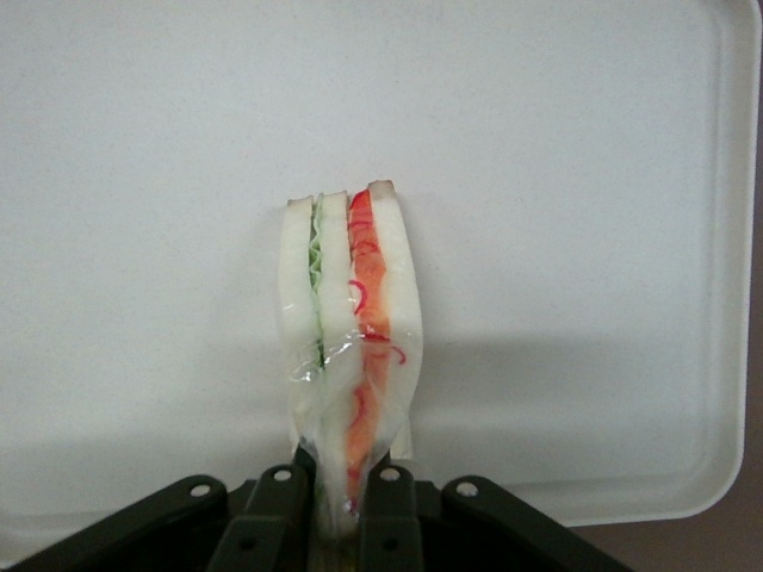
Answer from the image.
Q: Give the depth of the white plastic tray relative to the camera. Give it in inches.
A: 9.0 in
